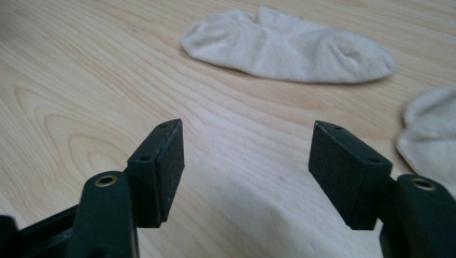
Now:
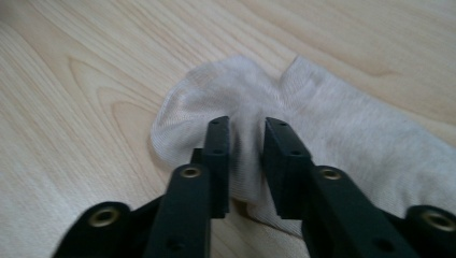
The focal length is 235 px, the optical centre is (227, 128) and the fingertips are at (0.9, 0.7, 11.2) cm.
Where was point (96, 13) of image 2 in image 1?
[42, 54]
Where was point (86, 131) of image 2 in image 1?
[21, 137]
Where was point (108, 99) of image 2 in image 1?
[42, 113]
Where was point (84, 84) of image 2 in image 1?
[25, 104]
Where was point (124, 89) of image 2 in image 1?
[56, 106]
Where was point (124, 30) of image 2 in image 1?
[63, 64]
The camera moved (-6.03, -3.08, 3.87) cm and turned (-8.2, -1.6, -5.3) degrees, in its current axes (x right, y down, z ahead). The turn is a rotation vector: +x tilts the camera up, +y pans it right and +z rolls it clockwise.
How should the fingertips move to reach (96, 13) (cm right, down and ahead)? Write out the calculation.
Match in image 1: (42, 54)
Lens distortion: small
Corrected for the turn = (42, 54) rotated by (8.2, 1.6, 5.3) degrees = (51, -1)
Disparity in x = 51 - 96 = -45 px
Pixels from centre = 51 - 227 = -176 px
Depth = (focal length * move right - pixels from centre * move ahead) / disparity = (235 * (-6.03) - (-176) * 3.87) / (-45) = (-1417.05 - (-681.12)) / (-45) = -735.93 / (-45) = 16.4 cm
Right of the camera ≈ -9.3 cm
Down from the camera ≈ -8.2 cm
From the fingertips = (right, down, depth) - fingertips = (-9.3, -8.2, 16.4) - (0.9, 0.7, 11.2) = (-10.2, -8.9, 5.2) cm
Would the fingertips close on that exact spot? no
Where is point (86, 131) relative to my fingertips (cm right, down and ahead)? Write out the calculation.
Match in image 1: (21, 137)
Lens distortion: small
Corrected for the turn = (21, 137) rotated by (8.2, 1.6, 5.3) degrees = (32, 85)
Disparity in x = 32 - 86 = -54 px
Pixels from centre = 32 - 227 = -195 px
Depth = (focal length * move right - pixels from centre * move ahead) / disparity = (235 * (-6.03) - (-195) * 3.87) / (-54) = (-1417.05 - (-754.65)) / (-54) = -662.4 / (-54) = 12.3 cm
Right of the camera = (x - centre x) * depth / focal length = (86 - 227) * 12.3 / 235 = -7.4 cm
Down from the camera = (y - centre y) * depth / focal length = (131 - 128) * 12.3 / 235 = 0.2 cm
From the fingertips = (right, down, depth) - fingertips = (-7.4, 0.2, 12.3) - (0.9, 0.7, 11.2) = (-8.3, -0.5, 1.1) cm
Would the fingertips close on that exact spot? no
